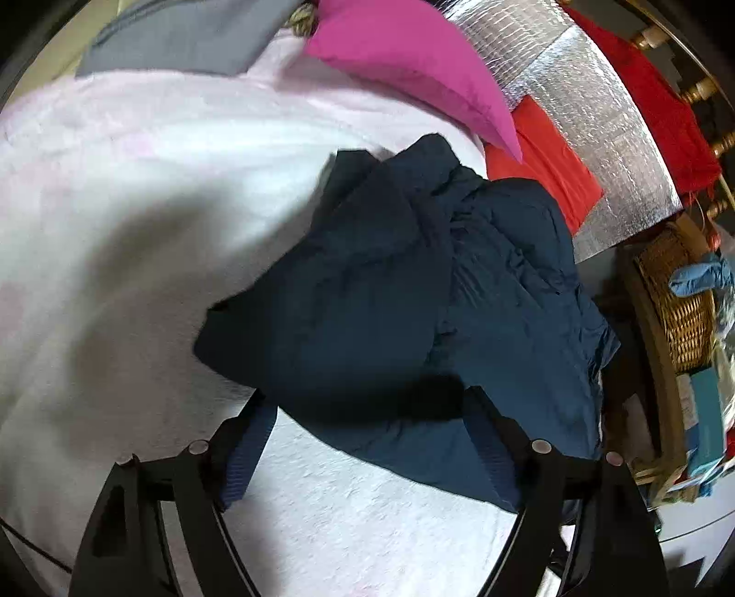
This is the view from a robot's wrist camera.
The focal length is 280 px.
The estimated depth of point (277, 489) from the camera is 0.118 m.
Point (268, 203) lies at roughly 0.178 m from the camera.
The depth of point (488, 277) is 0.198 m.
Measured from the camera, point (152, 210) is 0.132 m away.
